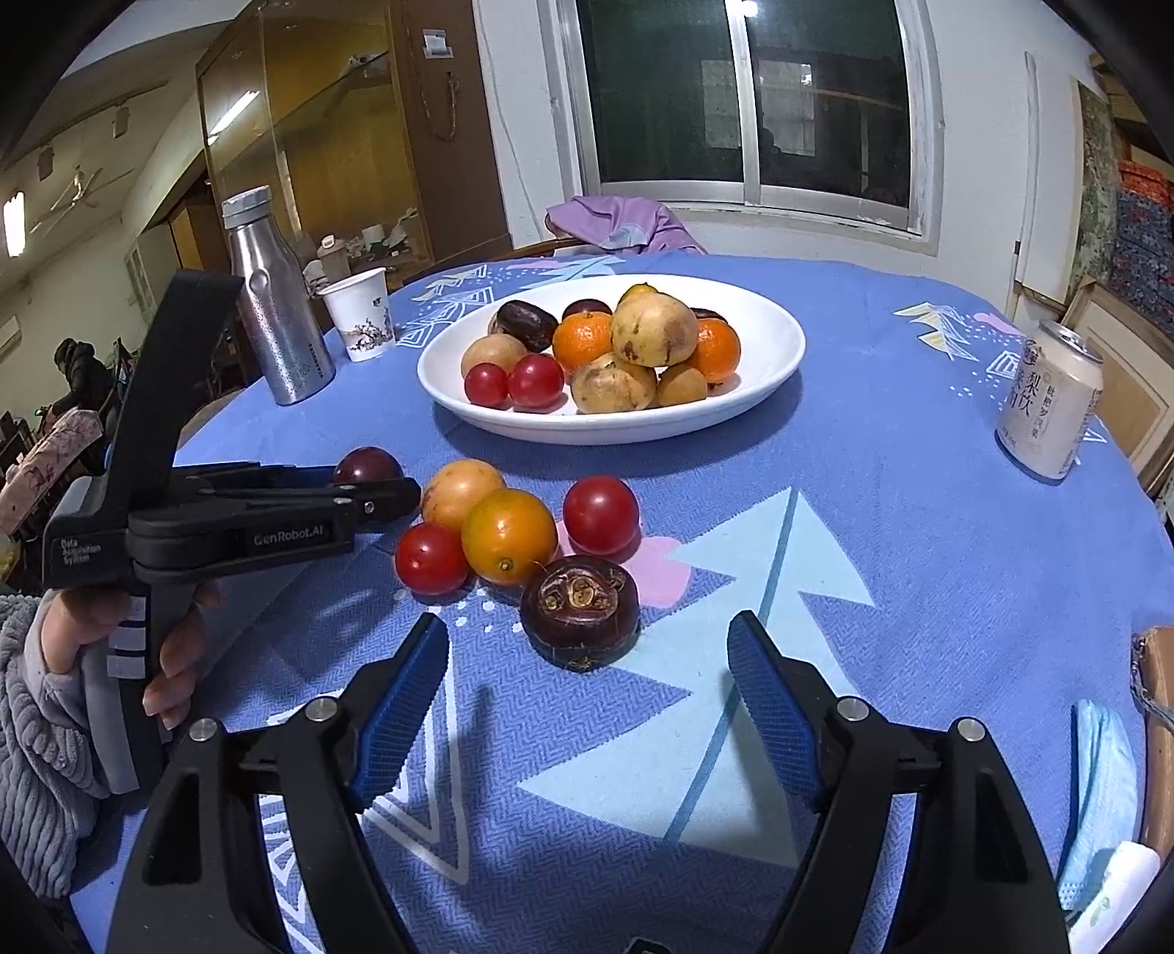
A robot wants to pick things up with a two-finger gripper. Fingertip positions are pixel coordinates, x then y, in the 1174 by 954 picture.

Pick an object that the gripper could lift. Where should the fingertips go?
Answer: [[489, 613], [577, 535]]

